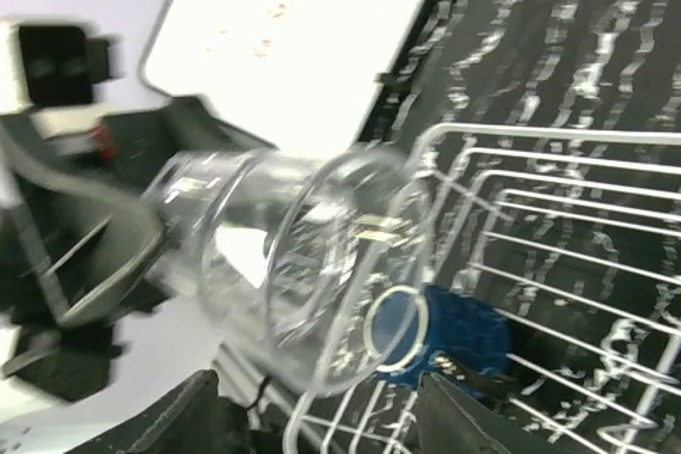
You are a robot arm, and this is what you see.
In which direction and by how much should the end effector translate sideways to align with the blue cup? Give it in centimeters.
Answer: right: 10.6
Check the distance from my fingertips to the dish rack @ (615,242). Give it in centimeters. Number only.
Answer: 36.0
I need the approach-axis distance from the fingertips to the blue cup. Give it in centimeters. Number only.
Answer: 17.3
